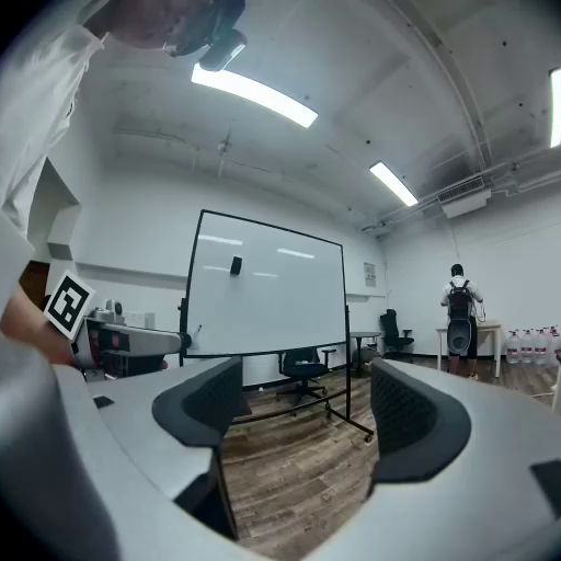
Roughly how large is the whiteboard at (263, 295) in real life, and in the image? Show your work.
Real size ≈ 92.1 cm
Endpoints: (263, 222), (263, 354)
Apparent size = 354 − 222 = 132 px
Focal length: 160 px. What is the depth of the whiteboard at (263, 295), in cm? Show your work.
Distance from the camera = focal length × real size / apparent size = 160 × 92.1 / 132 = 111.6 cm
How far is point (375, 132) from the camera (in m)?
1.86
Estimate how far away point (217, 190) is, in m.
2.26
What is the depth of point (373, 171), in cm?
196.5
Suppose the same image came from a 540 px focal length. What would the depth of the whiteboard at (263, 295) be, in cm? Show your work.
Distance from the camera = focal length × real size / apparent size = 540 × 92.1 / 132 = 376.8 cm
